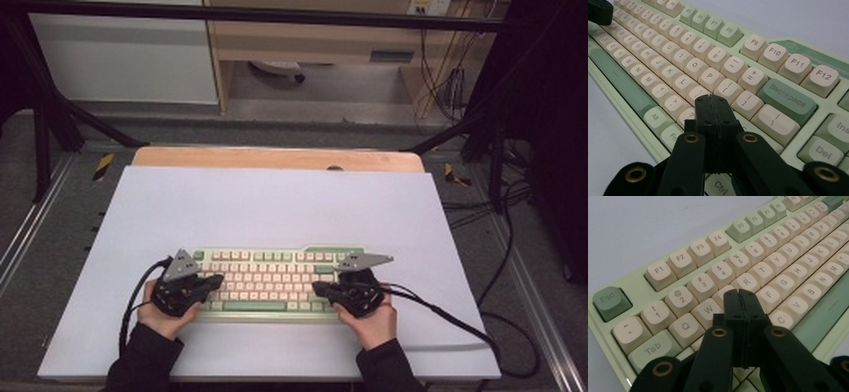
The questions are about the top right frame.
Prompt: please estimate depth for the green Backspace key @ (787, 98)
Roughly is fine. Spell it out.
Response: Twelve centimetres

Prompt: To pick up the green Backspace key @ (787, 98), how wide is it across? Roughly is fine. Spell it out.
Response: Two centimetres

